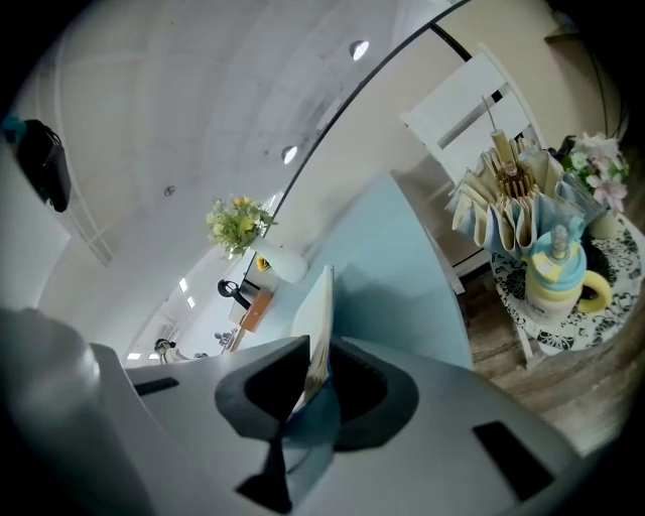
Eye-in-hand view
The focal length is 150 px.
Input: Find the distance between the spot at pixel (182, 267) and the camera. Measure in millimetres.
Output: 2152
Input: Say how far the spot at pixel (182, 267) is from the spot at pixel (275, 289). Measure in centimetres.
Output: 252.0
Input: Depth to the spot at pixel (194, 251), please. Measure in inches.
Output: 93.2
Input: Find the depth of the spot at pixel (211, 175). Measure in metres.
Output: 2.763
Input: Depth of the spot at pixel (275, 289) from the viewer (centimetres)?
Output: 88.5
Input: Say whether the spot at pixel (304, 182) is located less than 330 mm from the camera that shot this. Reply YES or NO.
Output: NO.
